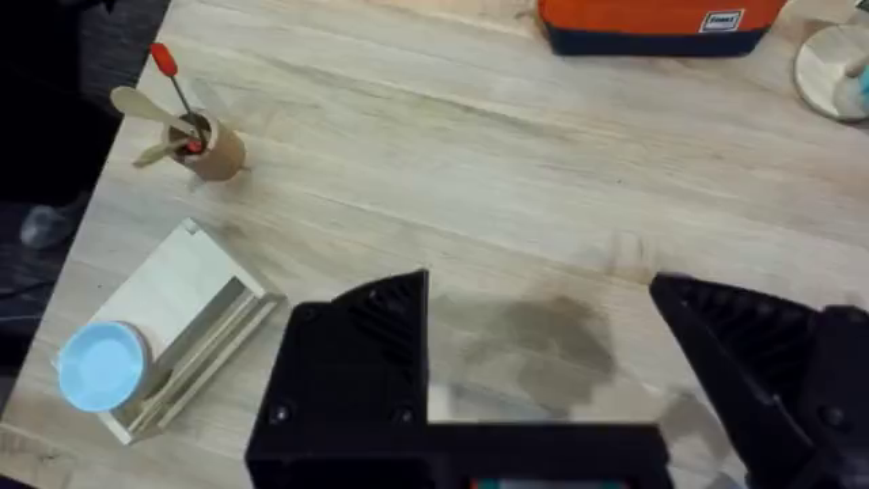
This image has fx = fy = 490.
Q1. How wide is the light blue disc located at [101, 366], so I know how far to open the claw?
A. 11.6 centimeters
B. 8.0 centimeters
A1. B. 8.0 centimeters

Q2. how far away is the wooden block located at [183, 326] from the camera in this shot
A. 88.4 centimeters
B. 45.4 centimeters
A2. B. 45.4 centimeters

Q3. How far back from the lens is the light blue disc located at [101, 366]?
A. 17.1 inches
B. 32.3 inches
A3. A. 17.1 inches

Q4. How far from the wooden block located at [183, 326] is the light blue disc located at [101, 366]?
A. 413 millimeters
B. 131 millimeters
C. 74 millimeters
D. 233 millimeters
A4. C. 74 millimeters

